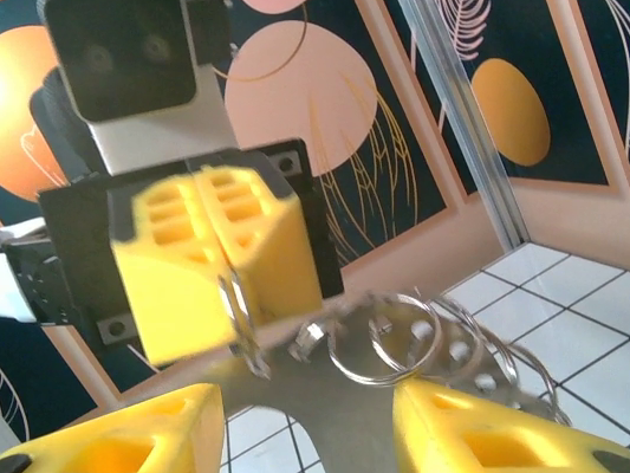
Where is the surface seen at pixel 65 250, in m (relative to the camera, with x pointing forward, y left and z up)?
(0.158, 0.086, -0.005)

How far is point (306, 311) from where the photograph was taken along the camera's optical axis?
0.398ft

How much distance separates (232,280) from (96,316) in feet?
0.317

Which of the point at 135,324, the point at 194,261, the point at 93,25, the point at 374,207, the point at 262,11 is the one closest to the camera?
the point at 194,261

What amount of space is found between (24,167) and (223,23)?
663mm

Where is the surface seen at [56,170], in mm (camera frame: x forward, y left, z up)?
(693, 395, 100)

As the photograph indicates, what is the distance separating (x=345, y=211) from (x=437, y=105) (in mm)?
243

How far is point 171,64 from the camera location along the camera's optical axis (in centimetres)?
15.4

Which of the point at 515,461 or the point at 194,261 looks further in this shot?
the point at 194,261

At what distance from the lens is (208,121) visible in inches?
6.72

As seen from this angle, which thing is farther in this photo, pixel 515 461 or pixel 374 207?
pixel 374 207

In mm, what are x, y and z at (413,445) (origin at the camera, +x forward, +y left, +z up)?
(79, -17, -35)

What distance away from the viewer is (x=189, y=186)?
0.141m

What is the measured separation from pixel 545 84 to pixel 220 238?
646 mm

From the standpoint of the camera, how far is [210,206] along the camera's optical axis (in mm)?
127

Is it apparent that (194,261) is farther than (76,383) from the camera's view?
No

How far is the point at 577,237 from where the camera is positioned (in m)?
0.736

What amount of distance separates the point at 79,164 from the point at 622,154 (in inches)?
23.75

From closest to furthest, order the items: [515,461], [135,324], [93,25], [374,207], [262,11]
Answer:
[515,461]
[93,25]
[135,324]
[262,11]
[374,207]

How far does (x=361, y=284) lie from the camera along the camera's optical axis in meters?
0.839

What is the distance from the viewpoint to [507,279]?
2.468 ft

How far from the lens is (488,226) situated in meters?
0.875

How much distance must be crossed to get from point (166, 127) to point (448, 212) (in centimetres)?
75.0
